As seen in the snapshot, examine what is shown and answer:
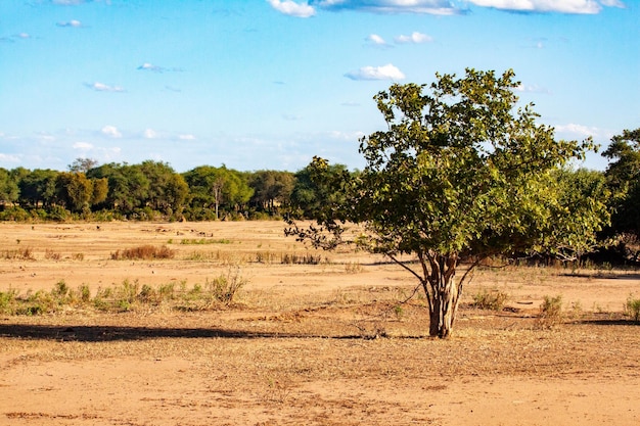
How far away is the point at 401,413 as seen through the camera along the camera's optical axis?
11031mm

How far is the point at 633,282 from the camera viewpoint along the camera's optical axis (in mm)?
31656

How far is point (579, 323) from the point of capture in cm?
2109

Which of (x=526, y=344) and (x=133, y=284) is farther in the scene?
(x=133, y=284)

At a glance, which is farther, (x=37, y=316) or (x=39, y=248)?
(x=39, y=248)

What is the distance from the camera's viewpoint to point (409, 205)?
1602 centimetres

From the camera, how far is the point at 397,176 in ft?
52.5

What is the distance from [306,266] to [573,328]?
19037 millimetres

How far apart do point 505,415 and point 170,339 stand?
351 inches

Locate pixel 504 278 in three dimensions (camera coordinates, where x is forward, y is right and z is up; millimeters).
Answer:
(32719, 6821, -2418)

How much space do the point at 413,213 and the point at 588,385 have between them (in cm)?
477

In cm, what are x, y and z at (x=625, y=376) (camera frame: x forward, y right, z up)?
(1298, 448, -240)

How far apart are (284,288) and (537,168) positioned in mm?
14232

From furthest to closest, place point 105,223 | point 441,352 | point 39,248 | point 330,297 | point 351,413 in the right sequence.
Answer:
point 105,223 > point 39,248 > point 330,297 > point 441,352 > point 351,413

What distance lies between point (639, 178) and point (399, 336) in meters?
26.3

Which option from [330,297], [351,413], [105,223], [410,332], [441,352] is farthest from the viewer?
[105,223]

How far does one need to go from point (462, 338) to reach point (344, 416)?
6837mm

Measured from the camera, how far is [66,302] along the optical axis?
24016 mm

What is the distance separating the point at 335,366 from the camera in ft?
46.4

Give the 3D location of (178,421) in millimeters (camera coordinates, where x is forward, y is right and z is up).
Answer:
(10789, -1726, -2542)

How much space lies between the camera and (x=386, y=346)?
16328 mm

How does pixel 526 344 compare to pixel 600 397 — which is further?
pixel 526 344

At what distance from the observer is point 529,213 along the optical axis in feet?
51.7
